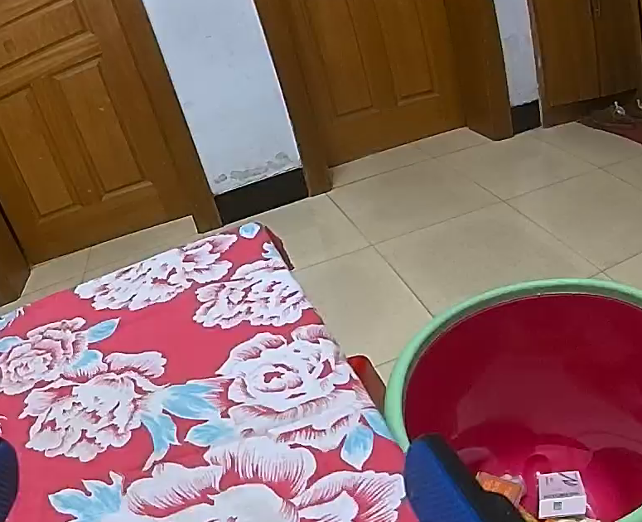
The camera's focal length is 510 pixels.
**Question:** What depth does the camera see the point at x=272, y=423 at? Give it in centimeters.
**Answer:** 31.0 cm

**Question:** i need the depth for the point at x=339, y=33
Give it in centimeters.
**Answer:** 194.8 cm

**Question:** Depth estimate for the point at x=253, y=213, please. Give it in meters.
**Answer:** 1.941 m

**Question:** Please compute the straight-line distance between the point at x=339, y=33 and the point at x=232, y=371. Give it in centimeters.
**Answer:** 188.7 cm

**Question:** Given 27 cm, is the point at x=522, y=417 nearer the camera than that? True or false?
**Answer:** False

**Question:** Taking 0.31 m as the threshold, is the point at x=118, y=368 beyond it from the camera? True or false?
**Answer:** True

